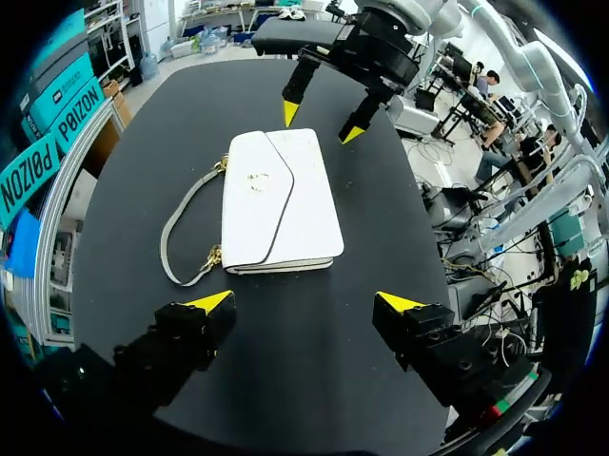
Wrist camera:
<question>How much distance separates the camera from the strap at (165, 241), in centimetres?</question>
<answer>24.0 centimetres</answer>
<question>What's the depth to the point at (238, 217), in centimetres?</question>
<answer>21.6 centimetres</answer>
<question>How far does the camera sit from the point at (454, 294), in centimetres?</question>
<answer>73.9 centimetres</answer>
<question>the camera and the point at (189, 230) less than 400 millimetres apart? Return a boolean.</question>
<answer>True</answer>
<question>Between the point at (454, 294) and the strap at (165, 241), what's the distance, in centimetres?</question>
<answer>110.1 centimetres</answer>
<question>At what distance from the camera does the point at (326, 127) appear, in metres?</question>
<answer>0.374 metres</answer>
